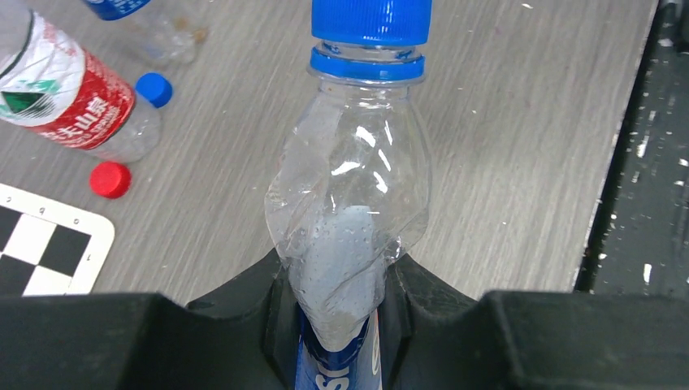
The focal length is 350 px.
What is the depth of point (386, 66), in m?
0.08
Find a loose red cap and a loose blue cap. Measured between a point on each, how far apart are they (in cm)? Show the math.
Loose red cap: pixel (110, 179), depth ≈ 29.4 cm
Loose blue cap: pixel (153, 90), depth ≈ 31.0 cm
Offset in the image plane ≈ 8.5 cm
Depth offset = 31.0 − 29.4 = 1.6 cm
Distance = √(offset in the image plane² + depth offset²) = √(8.5² + 1.6²) = 8.6 cm
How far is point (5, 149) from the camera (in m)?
0.33
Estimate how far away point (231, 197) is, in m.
0.29
